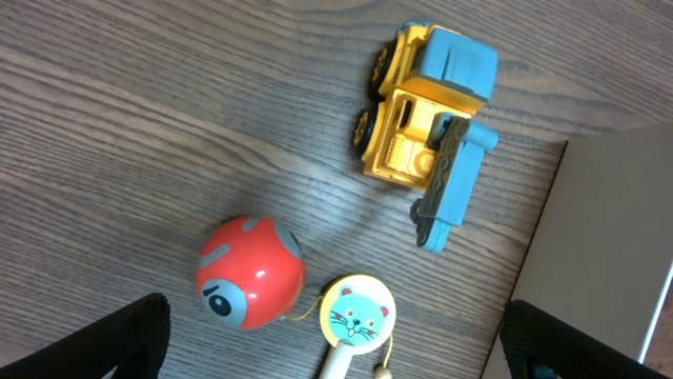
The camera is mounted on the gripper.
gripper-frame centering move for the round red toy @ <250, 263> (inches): left by 1.6, down by 1.2
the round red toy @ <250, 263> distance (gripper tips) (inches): 3.1
